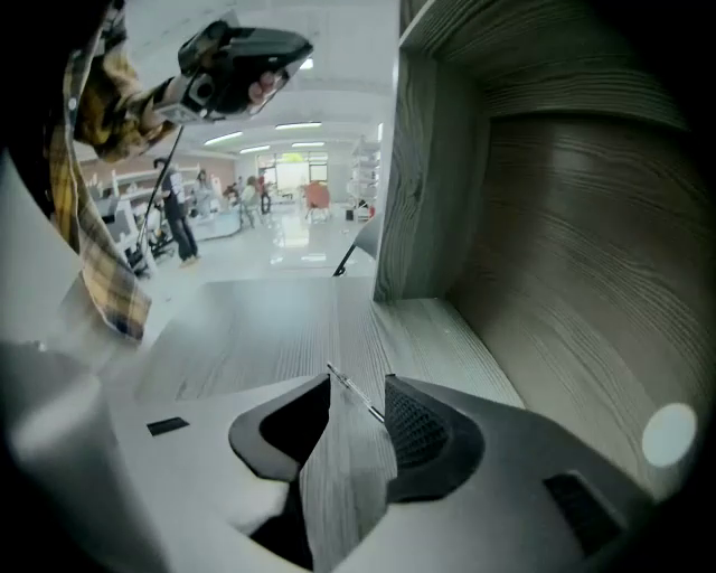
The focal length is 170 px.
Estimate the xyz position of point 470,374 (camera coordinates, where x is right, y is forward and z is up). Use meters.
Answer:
(0.129, 0.160, -0.096)

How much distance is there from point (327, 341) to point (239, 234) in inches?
148.51

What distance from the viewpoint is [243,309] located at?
8.65 inches

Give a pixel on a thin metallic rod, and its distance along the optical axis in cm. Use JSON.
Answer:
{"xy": [357, 392], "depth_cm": 14.0}

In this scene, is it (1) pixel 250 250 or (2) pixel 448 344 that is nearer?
(2) pixel 448 344

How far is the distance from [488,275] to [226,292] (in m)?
0.395

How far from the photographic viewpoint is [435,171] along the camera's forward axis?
0.165 metres

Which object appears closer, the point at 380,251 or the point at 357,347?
the point at 357,347

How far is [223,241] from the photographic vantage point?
8.621 ft

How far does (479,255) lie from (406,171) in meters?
0.140

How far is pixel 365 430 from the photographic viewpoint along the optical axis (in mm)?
116

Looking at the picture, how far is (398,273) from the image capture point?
0.792ft

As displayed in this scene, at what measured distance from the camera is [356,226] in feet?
11.329

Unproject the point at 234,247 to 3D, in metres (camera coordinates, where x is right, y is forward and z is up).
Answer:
(-2.049, 2.375, 0.702)

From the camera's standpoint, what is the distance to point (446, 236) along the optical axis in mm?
215

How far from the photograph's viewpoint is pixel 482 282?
19.0 centimetres

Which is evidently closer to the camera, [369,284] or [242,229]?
[369,284]

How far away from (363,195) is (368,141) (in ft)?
4.006
